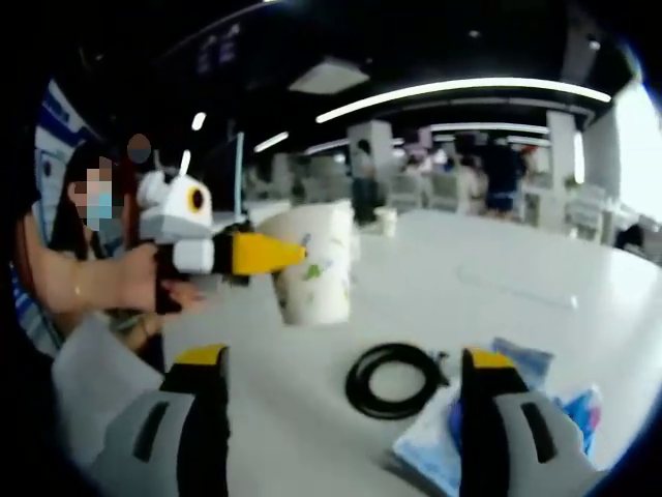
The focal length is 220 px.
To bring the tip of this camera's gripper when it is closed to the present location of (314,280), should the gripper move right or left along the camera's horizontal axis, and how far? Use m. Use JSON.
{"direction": "left", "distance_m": 0.029}

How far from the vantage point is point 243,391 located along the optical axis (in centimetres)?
22.2

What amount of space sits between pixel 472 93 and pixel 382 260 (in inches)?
204.47

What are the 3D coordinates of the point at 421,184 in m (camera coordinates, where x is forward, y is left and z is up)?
(2.642, -1.057, 0.886)

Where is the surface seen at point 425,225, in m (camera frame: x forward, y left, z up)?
(0.825, -0.339, 0.109)

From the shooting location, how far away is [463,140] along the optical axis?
2.585m

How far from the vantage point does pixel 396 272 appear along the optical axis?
487 millimetres

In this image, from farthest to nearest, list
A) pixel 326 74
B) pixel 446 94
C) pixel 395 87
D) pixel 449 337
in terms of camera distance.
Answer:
pixel 446 94
pixel 395 87
pixel 326 74
pixel 449 337

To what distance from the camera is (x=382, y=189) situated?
3632mm

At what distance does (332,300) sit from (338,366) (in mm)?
162

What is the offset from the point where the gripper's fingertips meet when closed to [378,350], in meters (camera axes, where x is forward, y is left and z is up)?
(0.139, -0.038, -0.073)

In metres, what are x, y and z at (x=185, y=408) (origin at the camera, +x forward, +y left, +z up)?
(0.179, 0.205, -0.206)

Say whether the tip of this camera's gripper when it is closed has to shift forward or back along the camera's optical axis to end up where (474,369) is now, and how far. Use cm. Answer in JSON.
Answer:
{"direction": "back", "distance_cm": 5.2}

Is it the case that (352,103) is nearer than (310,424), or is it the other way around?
(310,424)

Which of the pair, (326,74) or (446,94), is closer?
(326,74)

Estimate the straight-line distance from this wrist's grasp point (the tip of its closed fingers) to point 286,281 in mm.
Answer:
65

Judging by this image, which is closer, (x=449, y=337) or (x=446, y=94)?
(x=449, y=337)

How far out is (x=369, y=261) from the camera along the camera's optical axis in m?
0.564

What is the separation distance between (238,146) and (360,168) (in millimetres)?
3184

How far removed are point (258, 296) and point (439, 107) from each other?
597.6cm

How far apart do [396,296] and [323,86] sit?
3572 millimetres

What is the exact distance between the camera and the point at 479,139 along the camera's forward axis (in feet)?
7.923

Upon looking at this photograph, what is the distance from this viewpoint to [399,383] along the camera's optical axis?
22.1cm

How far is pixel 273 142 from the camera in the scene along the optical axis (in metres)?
5.123

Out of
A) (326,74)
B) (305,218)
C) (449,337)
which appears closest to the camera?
(305,218)

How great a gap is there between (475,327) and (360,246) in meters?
0.440

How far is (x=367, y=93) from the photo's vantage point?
355.6cm
